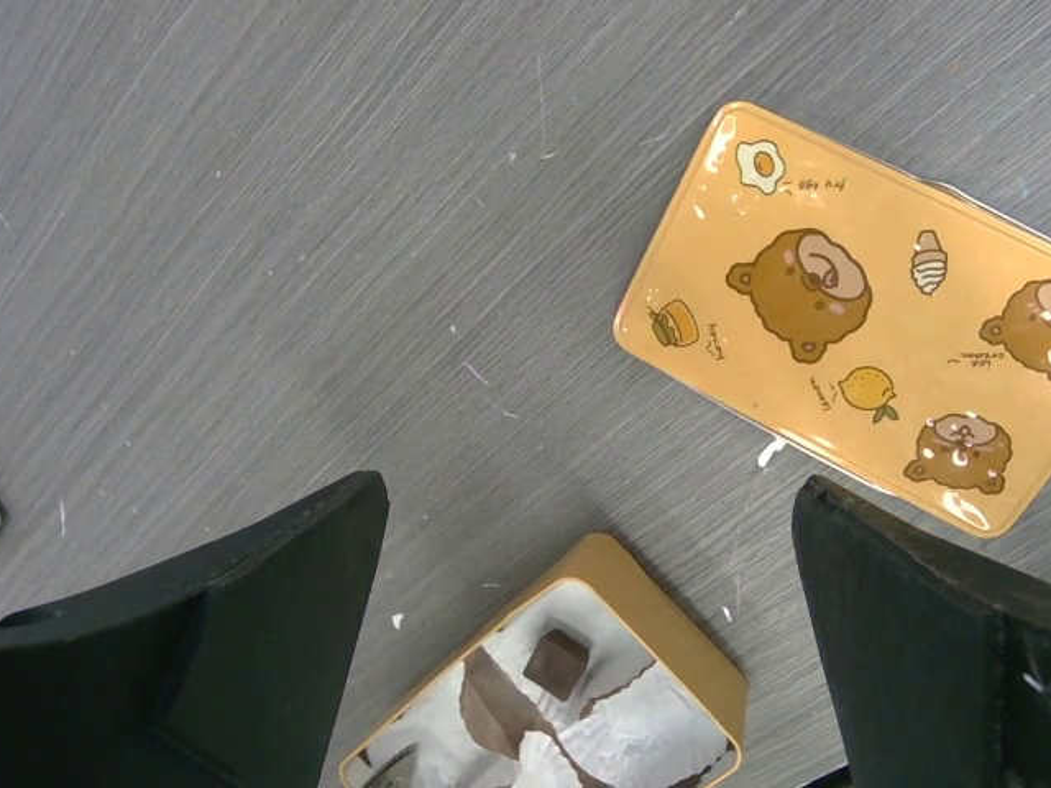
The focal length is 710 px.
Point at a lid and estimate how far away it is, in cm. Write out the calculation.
Pixel: (854, 304)
Opposite edges: (817, 455), (953, 191)
Size in pixels = sqrt((953 - 817)**2 + (455 - 191)**2) = 297 px
Actual size ~ 11.8 cm
Distance from the camera = focal length * actual size / size in pixels = 710 * 11.8 / 297 = 28.2 cm
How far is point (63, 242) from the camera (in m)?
0.41
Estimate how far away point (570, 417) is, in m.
0.35
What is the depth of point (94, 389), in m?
0.42
